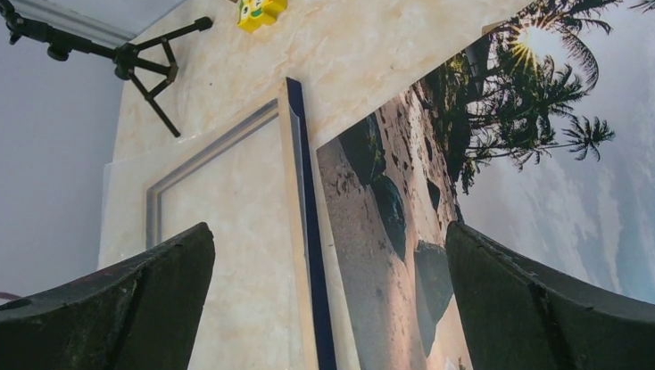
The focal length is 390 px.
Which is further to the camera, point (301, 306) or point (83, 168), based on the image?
point (83, 168)

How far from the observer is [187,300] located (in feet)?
0.399

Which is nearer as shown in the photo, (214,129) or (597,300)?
(597,300)

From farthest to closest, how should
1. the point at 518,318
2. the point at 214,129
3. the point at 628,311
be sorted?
1. the point at 214,129
2. the point at 518,318
3. the point at 628,311

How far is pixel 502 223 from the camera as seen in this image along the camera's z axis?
22.1 centimetres

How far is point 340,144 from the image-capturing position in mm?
321

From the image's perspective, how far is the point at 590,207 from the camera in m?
0.191

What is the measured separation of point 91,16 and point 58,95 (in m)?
0.166

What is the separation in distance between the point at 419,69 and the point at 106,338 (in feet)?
0.845

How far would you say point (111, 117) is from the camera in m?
0.809

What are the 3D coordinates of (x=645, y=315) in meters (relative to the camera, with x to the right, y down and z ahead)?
(0.054, 0.022, 0.063)

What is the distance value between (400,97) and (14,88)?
2.468ft

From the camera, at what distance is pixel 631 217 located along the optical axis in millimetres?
178

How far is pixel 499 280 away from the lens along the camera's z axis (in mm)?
100

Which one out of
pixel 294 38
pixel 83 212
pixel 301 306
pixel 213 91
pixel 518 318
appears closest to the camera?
pixel 518 318

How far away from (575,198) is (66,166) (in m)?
0.845

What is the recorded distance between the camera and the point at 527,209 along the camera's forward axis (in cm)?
21.2

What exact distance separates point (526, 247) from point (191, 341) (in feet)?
0.579

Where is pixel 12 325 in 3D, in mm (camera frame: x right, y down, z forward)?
(-46, 21, 58)

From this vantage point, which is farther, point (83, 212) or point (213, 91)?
point (83, 212)

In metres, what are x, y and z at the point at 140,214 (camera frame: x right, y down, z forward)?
(-0.298, 0.047, 0.624)

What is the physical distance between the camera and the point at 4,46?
693 millimetres

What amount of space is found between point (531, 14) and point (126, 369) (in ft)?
0.848
